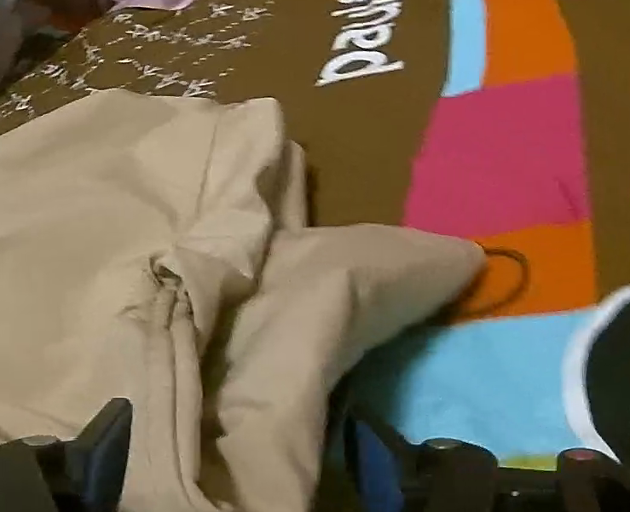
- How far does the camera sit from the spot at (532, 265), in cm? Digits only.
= 23.2
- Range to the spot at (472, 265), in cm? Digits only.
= 22.8
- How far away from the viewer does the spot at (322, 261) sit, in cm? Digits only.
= 19.3
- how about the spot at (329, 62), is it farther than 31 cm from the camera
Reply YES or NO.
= YES
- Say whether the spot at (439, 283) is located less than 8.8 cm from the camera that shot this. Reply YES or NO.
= NO
